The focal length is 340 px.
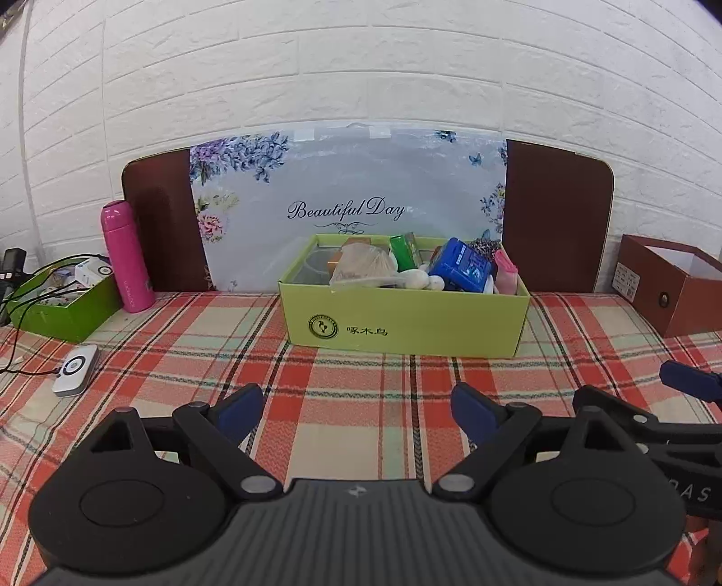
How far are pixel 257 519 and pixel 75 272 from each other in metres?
0.699

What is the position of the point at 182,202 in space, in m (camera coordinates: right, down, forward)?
(-0.289, -0.170, 0.485)

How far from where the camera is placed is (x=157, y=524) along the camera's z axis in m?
0.042

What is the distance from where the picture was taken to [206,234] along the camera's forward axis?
1.662ft

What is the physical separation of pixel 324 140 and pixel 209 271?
29.5cm

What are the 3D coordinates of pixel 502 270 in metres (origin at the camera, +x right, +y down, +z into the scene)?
(0.175, -0.041, 0.375)

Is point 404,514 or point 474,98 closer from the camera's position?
point 404,514

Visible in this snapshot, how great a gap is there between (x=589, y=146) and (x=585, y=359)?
0.352 meters

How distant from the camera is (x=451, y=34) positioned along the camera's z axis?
1.166ft

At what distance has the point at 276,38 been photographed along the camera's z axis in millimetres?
373

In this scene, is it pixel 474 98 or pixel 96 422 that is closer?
pixel 96 422

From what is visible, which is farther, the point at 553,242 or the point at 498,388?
the point at 553,242

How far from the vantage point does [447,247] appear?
1.145 ft

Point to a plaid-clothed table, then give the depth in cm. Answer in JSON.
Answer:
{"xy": [316, 397], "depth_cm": 33.8}

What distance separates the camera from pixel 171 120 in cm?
43.6

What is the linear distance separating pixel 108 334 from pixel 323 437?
406 mm

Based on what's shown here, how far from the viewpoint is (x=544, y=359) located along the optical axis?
0.369m

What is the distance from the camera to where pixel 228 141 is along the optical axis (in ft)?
1.452
